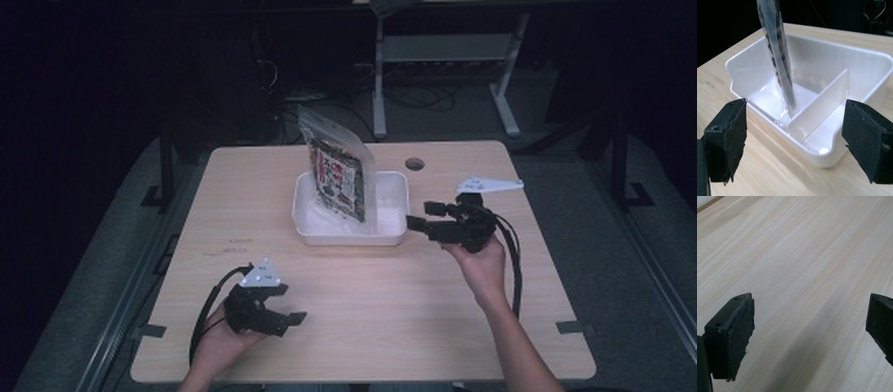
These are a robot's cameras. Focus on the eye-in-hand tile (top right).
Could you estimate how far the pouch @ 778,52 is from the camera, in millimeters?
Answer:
~185 millimeters
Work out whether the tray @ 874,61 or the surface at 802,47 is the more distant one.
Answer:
the surface at 802,47
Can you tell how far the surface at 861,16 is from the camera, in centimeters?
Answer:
~126.1 centimeters
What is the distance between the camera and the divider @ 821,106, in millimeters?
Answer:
~251 millimeters
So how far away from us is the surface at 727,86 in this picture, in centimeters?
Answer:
~41.2 centimeters
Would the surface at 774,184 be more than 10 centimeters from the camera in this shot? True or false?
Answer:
true
